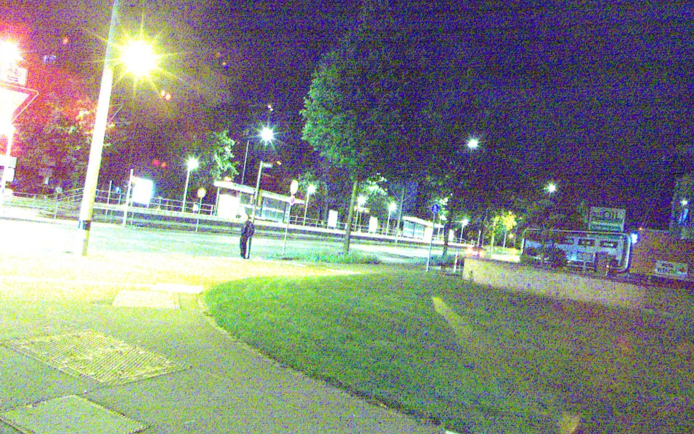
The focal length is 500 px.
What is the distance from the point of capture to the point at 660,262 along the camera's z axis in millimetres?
56553

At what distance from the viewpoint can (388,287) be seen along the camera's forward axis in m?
8.09

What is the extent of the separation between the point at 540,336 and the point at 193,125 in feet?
189

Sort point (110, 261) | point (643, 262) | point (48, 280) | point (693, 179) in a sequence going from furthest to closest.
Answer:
point (643, 262) → point (693, 179) → point (110, 261) → point (48, 280)

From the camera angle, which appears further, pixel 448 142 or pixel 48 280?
pixel 448 142

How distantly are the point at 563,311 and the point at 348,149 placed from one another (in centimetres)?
1809

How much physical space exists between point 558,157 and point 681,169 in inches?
504

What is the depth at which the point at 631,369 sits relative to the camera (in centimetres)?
508

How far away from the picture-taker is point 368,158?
76.1 ft

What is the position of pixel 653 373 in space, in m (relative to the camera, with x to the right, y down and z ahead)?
(3.06, 1.50, 5.01)

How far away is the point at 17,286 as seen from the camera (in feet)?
25.5

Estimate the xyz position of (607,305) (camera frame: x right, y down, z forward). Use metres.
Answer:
(3.83, 1.26, 7.42)

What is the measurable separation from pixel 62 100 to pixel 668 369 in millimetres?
51360

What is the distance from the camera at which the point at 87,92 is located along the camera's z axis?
1777 inches

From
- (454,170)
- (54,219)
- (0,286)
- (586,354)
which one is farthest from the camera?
(454,170)

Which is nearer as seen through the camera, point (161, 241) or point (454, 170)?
point (161, 241)

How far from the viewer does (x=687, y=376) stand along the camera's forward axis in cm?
498

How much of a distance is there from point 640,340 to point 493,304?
1725mm

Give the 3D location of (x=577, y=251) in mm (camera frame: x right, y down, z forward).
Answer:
(14284, 2090, 31295)

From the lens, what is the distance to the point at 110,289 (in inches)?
328

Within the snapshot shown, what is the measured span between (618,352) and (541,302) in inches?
57.7

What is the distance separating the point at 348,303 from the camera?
718 centimetres

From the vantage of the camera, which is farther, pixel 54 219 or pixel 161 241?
pixel 54 219
